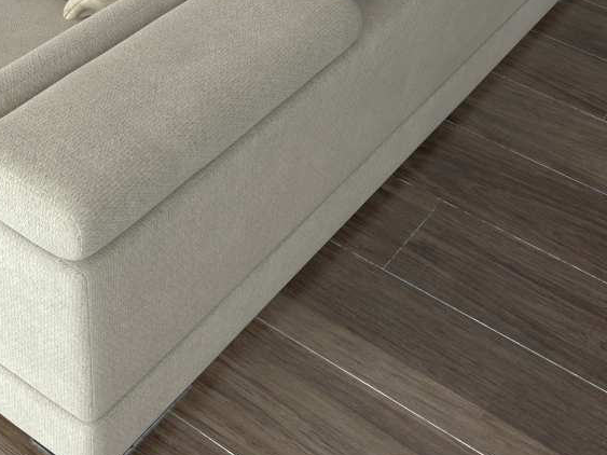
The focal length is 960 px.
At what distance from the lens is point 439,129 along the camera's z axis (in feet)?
8.53

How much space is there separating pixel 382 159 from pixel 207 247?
728mm

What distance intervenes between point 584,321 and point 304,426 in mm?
705

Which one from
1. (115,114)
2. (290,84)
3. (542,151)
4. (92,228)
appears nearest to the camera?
(92,228)

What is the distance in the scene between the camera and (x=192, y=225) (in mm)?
1516

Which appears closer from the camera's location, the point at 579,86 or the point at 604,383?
the point at 604,383

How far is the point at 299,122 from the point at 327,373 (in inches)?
22.2

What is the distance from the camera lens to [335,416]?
191cm

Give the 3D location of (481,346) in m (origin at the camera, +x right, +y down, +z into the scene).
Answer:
(0.38, 0.25, 2.08)

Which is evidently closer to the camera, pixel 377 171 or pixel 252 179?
pixel 252 179

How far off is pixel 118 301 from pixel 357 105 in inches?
28.2

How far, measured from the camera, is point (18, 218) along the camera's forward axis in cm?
131

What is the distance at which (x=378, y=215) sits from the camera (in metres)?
2.33

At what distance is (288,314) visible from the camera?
2075 mm

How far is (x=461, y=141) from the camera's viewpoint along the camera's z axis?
2575 mm

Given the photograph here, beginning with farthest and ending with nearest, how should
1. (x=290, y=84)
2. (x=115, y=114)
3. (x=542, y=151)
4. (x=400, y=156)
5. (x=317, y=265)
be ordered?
(x=542, y=151) > (x=400, y=156) > (x=317, y=265) > (x=290, y=84) > (x=115, y=114)

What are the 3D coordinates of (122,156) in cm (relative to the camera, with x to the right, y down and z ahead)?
(-25, -10, 133)

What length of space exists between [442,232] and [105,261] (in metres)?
1.15

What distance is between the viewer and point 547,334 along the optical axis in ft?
6.98

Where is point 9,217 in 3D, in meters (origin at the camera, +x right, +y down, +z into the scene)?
(-0.41, -0.01, 1.33)

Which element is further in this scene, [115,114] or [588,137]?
[588,137]

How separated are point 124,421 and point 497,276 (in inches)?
38.5

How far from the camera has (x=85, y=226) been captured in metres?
1.26
